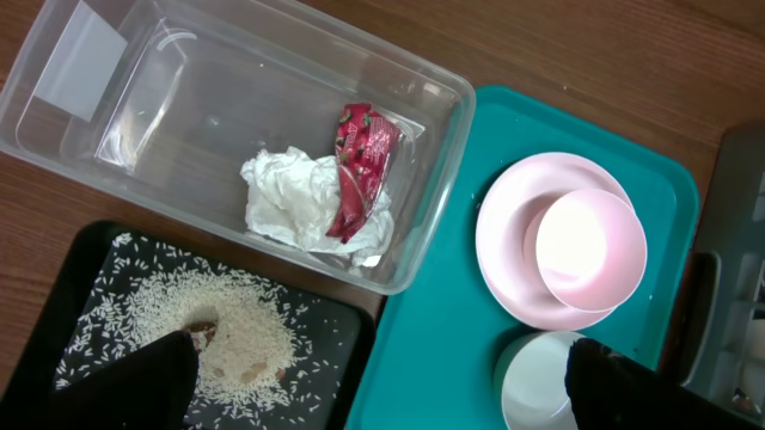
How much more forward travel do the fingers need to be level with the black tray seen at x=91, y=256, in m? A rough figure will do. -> 0.23 m
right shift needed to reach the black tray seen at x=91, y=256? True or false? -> False
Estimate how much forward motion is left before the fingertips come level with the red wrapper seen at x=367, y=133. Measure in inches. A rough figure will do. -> 11 in
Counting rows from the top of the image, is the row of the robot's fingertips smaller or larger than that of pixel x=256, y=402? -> Smaller
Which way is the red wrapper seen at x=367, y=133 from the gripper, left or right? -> Left
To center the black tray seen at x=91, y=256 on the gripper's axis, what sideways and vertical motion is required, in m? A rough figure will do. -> 0.27 m left / 0.12 m down
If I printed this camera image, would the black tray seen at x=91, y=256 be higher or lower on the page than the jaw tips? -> Higher
